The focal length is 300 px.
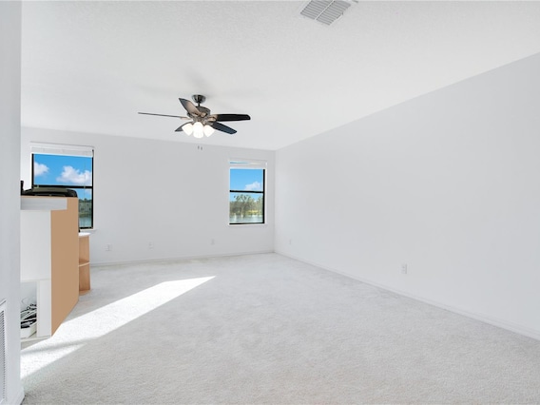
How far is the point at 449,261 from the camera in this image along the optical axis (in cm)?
321

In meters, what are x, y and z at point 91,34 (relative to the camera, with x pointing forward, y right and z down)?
(2.36, -1.35, -1.27)

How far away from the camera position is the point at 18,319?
1858 millimetres

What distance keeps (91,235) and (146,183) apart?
1.33m

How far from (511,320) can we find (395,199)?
176 cm

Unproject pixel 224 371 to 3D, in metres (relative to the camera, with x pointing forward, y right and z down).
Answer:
(2.09, -0.31, 1.16)

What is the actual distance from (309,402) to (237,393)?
0.44 meters

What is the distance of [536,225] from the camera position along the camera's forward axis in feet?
8.20

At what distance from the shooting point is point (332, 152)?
16.9 ft

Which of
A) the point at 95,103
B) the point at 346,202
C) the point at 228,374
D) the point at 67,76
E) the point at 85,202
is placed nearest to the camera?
the point at 228,374

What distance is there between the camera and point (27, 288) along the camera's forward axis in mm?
3124

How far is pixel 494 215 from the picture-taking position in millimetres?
2795

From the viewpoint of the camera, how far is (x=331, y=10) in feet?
6.54

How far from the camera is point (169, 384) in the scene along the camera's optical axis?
195 centimetres

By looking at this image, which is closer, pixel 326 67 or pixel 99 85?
pixel 326 67

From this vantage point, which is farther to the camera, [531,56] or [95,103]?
[95,103]

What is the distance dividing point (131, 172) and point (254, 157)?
254 centimetres

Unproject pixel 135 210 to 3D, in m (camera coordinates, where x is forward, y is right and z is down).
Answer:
(5.92, -2.57, 0.16)

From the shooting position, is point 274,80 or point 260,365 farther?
point 274,80

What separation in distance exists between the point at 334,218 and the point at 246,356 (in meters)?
3.20

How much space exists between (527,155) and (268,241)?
5.23 m

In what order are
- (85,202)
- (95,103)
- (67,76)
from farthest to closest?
(85,202) > (95,103) > (67,76)

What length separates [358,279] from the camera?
4463mm
